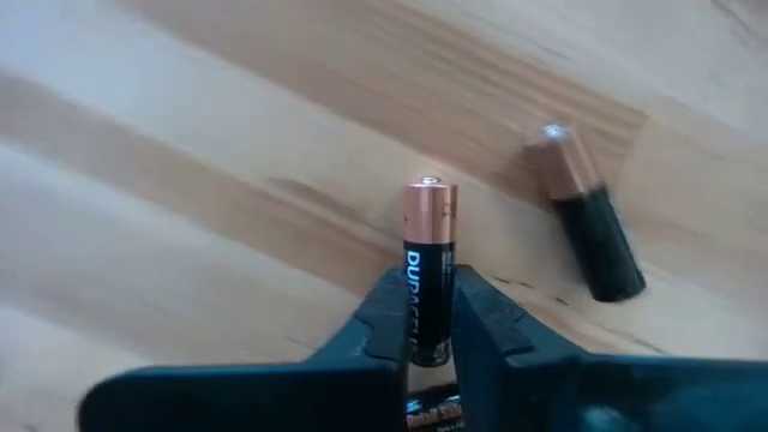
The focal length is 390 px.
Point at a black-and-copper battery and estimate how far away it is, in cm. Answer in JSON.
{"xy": [430, 196], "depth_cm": 9.1}
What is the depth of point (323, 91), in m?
0.104
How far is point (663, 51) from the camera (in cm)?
10.6
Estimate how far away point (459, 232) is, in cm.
11.1
